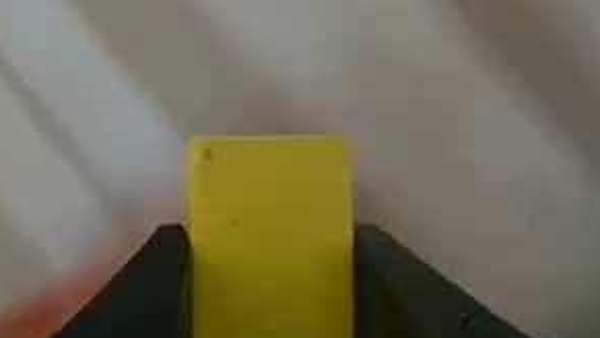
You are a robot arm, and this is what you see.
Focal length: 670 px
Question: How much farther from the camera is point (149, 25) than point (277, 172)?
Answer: 0.119 m

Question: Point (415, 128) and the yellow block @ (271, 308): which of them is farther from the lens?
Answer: point (415, 128)

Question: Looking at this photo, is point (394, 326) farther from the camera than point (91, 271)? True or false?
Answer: false

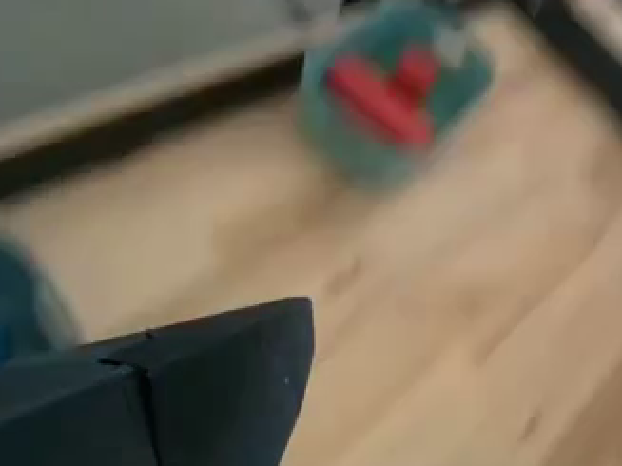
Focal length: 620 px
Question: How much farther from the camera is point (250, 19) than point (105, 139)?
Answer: 1.293 m

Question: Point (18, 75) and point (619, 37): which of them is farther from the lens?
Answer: point (18, 75)

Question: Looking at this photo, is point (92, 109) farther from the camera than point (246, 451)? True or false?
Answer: true

